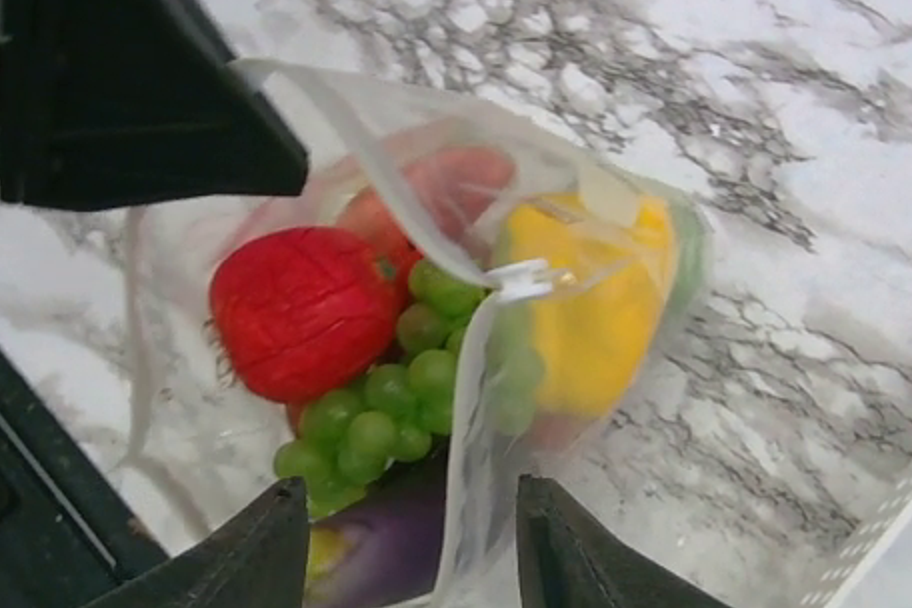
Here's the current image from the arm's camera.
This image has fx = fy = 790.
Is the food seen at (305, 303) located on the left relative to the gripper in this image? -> yes
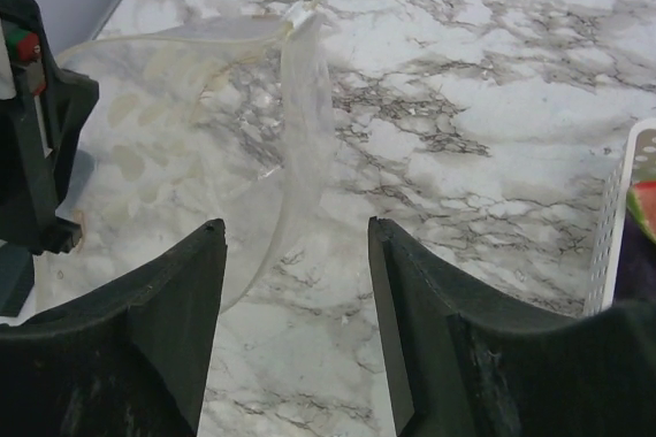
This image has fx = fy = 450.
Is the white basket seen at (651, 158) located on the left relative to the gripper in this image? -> no
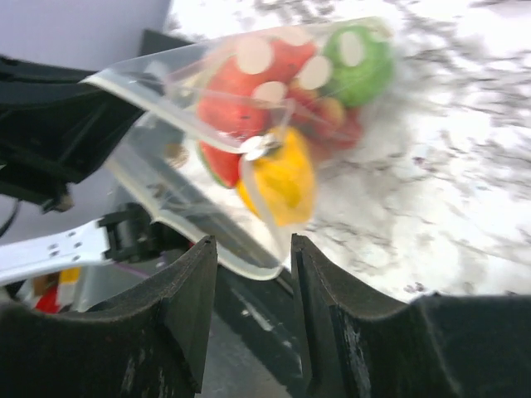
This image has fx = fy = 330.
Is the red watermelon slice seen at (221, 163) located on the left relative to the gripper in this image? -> yes
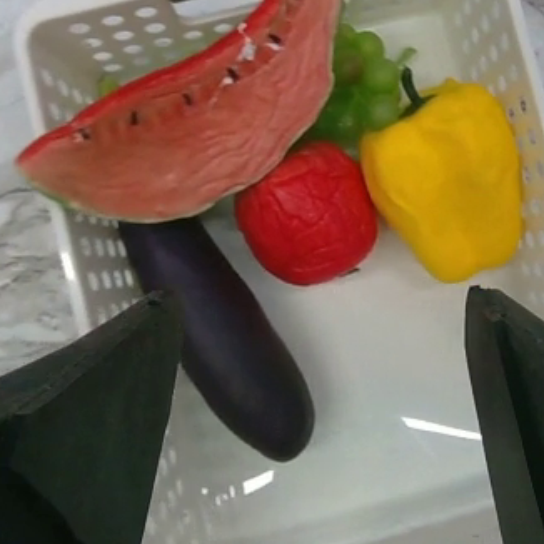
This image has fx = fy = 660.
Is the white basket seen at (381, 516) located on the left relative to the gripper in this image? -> no
